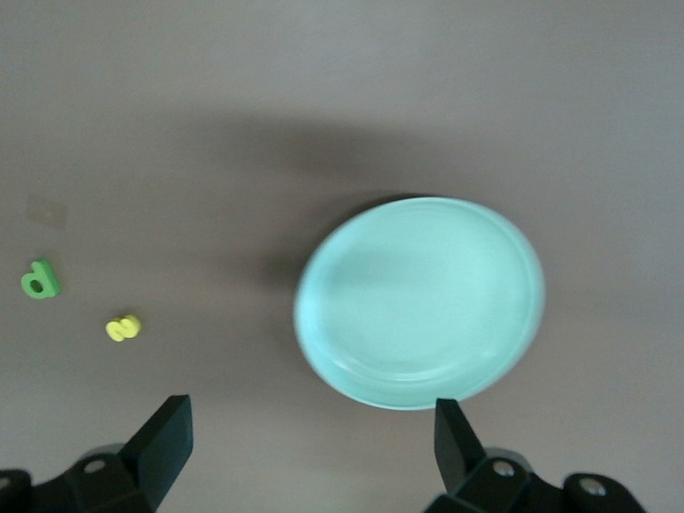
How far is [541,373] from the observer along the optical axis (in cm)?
38.9

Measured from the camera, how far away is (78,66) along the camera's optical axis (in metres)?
0.281

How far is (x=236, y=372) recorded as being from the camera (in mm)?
383

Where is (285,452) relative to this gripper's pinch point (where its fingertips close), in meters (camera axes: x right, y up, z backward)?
(-0.050, -0.140, -0.259)

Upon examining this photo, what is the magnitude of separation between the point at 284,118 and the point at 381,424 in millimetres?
300

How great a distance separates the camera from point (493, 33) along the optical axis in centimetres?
27.9

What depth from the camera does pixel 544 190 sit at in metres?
0.323

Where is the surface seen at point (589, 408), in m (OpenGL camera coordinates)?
(0.243, -0.149, -0.406)

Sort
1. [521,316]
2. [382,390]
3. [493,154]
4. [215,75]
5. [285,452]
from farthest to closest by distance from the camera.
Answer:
1. [285,452]
2. [382,390]
3. [521,316]
4. [493,154]
5. [215,75]

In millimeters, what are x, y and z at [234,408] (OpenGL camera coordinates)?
(-107, -146, -399)

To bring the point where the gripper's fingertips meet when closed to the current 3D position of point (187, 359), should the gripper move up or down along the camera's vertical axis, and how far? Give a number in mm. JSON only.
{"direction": "down", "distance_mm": 33}

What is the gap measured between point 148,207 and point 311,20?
18.3cm

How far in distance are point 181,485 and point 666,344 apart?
0.505 metres

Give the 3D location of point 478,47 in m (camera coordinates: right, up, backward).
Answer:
(0.092, 0.145, -0.282)

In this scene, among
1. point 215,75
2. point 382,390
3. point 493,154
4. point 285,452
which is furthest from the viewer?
point 285,452

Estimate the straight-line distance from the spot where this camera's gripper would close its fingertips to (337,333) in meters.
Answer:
0.196

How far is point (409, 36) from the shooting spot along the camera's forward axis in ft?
0.915

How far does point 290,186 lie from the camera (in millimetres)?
317

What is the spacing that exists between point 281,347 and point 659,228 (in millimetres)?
335

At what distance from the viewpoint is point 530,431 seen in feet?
1.362

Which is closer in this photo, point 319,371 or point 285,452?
point 319,371

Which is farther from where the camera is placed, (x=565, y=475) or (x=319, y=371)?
(x=565, y=475)

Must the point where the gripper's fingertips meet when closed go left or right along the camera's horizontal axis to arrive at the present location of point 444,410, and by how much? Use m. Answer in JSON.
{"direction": "right", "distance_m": 0.043}

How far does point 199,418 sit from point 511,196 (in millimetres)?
351

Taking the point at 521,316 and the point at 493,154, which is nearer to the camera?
the point at 493,154

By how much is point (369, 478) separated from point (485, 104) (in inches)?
14.99

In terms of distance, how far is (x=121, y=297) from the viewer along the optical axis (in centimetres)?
35.0
